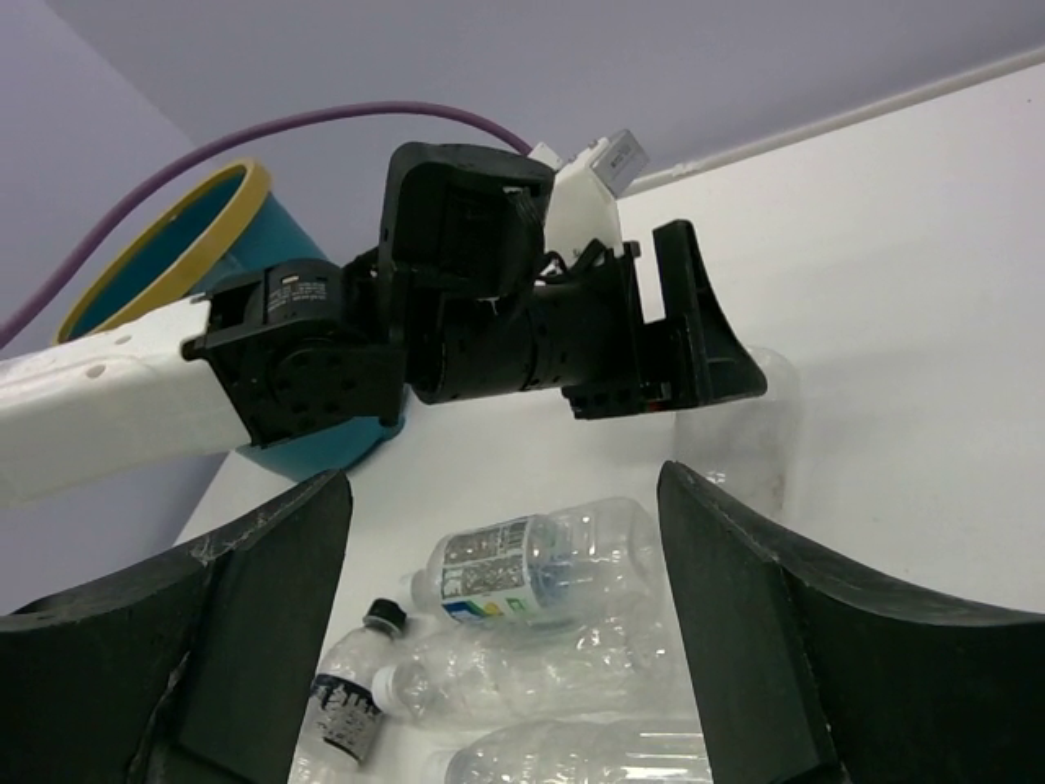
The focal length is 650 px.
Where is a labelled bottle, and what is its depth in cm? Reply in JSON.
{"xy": [552, 567], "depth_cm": 40.4}
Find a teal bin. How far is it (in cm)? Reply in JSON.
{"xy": [231, 227], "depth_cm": 51.7}
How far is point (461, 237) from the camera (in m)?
0.267
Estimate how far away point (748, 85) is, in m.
0.652
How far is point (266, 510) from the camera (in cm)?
11.3
